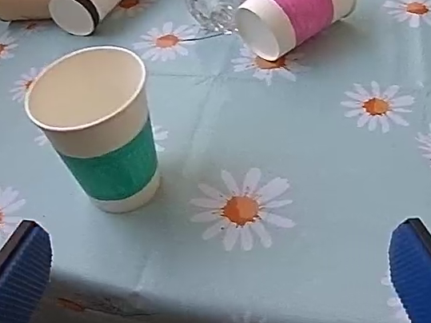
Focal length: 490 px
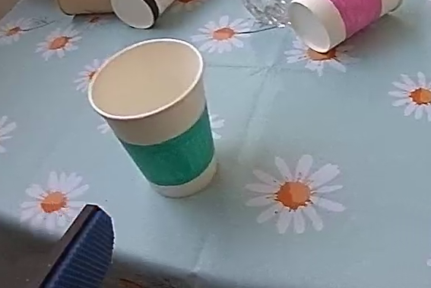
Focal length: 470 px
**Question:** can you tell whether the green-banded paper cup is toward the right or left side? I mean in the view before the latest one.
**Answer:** Left

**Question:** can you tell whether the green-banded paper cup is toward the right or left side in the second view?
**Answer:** Left

